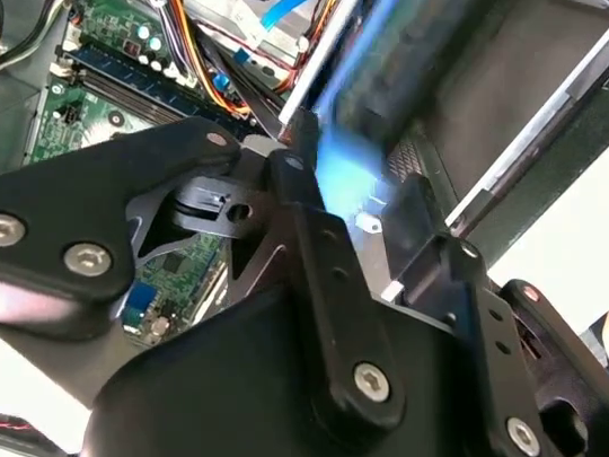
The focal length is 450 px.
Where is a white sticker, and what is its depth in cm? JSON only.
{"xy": [245, 18], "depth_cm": 25.2}
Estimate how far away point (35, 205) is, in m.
0.070
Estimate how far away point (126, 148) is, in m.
0.092
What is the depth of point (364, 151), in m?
0.178
